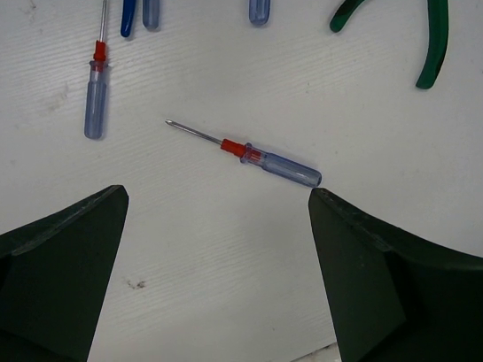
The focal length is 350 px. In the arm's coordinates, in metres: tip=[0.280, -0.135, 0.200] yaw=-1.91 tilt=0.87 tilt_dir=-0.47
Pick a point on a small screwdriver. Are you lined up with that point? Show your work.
Small screwdriver: pixel (272, 163)
Going straight down, the gripper lands at: (195, 167)
Error right in the image ~ 0.070 m
Error up in the image ~ 0.005 m
Image right, in the arm's axes = (cos(yaw), sin(yaw)) = (cos(-1.91), sin(-1.91)) = (-0.333, -0.943)
Image up, in the arm's axes = (-sin(yaw), cos(yaw)) = (0.943, -0.333)
Move = error right * image right + error up * image up = 0.070 * (-0.333, -0.943) + 0.005 * (0.943, -0.333) = (-0.019, -0.068) m
New position = tip + move = (0.280, -0.135) + (-0.019, -0.068) = (0.261, -0.203) m
Distance to move = sqrt((-0.019)**2 + (-0.068)**2) = 0.071 m
Lined up (within 0.02 m)? 0.071 >= 0.02, so no
